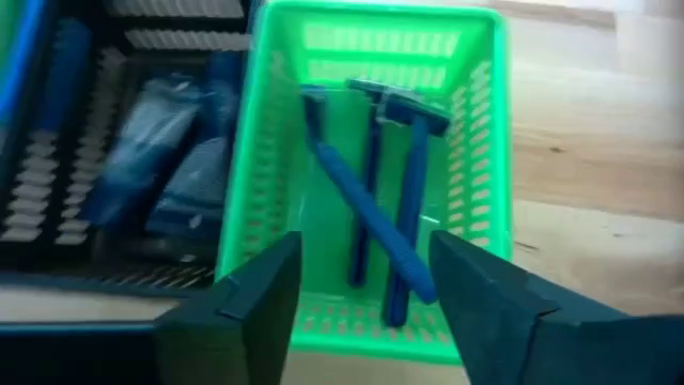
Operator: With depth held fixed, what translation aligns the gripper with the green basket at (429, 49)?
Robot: 0.036 metres right / 0.061 metres up
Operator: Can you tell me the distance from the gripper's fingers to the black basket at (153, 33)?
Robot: Approximately 0.195 metres
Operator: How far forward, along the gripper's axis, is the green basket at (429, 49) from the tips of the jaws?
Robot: Approximately 0.101 metres
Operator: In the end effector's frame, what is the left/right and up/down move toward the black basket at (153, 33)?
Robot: 0.124 metres left / 0.071 metres up
